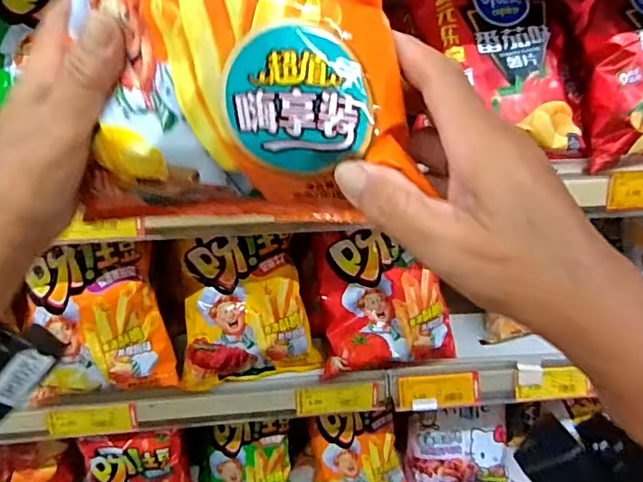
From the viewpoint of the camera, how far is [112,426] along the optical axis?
1.933 feet

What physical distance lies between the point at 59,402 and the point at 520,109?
1.835 feet

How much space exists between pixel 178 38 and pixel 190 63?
1.2 cm

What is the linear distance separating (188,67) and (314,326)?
0.465 m

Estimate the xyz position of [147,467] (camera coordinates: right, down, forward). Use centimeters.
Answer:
(-21.1, 27.5, 62.2)

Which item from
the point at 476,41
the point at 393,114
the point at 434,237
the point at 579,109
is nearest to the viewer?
the point at 434,237

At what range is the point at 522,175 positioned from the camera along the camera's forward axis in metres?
0.217

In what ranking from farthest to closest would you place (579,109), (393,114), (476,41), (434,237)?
(579,109)
(476,41)
(393,114)
(434,237)

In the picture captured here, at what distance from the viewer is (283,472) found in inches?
27.64

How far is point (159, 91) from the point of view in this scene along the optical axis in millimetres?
246

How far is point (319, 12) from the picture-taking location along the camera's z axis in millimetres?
228

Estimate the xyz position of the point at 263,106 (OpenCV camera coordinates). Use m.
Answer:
(-0.026, -0.059, 0.233)

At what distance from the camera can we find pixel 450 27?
0.508 metres

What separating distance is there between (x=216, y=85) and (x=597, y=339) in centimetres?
19.2

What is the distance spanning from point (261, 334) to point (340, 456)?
0.238 meters

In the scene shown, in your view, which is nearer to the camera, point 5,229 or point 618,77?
point 5,229

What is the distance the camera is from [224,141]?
0.247 metres

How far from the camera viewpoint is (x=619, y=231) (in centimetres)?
70.2

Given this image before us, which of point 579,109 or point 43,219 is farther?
point 579,109

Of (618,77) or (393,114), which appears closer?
(393,114)

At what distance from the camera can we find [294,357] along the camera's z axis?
2.005 feet

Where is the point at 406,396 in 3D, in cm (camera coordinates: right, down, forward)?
(9.8, 18.4, 62.1)

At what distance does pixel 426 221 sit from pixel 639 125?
0.399 meters
